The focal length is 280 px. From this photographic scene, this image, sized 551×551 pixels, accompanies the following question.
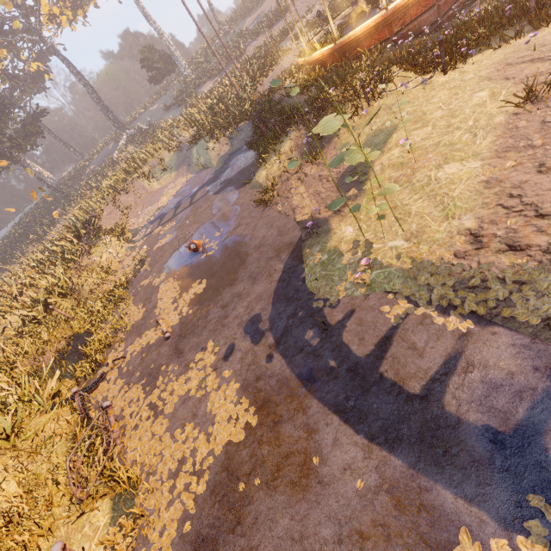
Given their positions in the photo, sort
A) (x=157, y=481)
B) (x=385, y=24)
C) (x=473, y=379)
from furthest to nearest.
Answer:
(x=385, y=24) → (x=157, y=481) → (x=473, y=379)

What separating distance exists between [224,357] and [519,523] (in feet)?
16.2

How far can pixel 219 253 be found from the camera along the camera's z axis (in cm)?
938

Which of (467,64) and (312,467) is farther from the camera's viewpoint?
(467,64)

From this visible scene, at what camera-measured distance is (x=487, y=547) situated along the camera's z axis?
8.43 ft

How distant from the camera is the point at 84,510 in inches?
200

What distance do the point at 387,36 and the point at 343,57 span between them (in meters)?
1.83

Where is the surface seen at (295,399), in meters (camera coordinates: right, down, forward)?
(0.33, 2.05, 4.54)

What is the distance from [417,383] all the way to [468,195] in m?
3.25

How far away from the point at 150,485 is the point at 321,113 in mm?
11834

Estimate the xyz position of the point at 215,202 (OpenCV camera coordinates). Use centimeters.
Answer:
(-280, -341, 1291)

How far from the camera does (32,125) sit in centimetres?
3278

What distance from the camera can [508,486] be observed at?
2.73m

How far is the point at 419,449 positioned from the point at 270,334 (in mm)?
3191

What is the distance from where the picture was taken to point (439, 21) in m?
10.7

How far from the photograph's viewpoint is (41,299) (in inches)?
515

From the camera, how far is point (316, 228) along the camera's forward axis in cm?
709

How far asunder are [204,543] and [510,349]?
492 cm

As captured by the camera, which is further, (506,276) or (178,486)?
(178,486)

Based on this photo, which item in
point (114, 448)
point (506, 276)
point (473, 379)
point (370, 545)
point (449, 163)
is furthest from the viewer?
point (114, 448)

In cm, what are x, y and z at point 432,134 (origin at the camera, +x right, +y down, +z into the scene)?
(350, -314, 614)

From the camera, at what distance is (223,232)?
10.3 m

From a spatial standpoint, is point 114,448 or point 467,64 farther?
point 467,64
